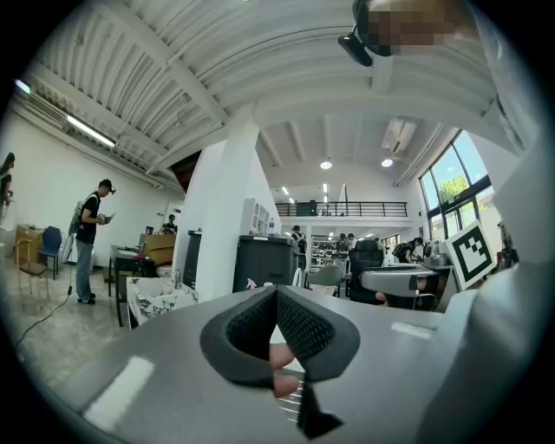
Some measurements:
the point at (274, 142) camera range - 614 cm
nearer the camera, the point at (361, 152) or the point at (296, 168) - the point at (361, 152)
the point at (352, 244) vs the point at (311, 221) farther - the point at (311, 221)
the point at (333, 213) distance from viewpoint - 673 cm
